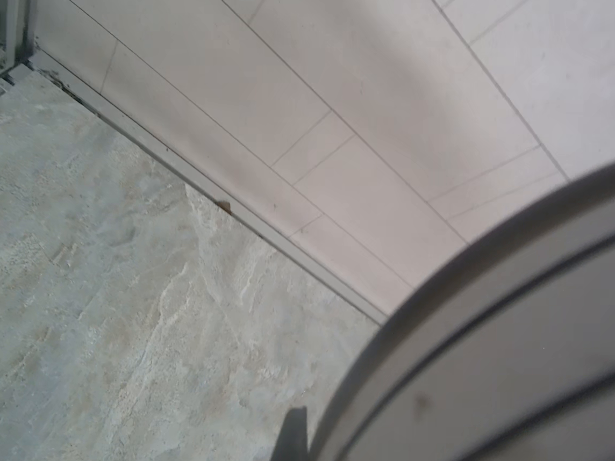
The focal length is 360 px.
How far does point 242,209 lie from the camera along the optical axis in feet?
1.680

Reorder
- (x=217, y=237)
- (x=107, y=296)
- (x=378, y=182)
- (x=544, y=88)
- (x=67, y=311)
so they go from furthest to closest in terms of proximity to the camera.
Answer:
(x=217, y=237) → (x=378, y=182) → (x=107, y=296) → (x=67, y=311) → (x=544, y=88)

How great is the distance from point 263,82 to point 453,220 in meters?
0.274

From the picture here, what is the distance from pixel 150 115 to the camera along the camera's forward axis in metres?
0.457

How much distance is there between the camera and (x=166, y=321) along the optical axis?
1.289ft

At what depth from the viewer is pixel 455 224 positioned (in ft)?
1.481

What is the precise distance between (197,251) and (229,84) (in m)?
0.187

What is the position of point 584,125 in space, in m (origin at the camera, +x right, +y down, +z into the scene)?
(0.248, -0.087, 0.319)

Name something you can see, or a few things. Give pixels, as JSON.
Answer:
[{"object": "white ear cup", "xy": [592, 323]}]

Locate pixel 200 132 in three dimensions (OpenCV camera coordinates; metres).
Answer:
(-0.137, -0.117, 0.456)

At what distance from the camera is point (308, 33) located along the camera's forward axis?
328mm

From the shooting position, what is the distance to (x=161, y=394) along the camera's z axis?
0.368 m

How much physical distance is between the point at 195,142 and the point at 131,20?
145 mm

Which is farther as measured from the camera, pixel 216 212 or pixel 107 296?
pixel 216 212

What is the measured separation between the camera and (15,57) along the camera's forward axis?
40.4 centimetres

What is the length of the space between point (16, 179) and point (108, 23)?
0.175 meters

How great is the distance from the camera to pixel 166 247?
1.373ft

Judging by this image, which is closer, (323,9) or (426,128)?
(323,9)
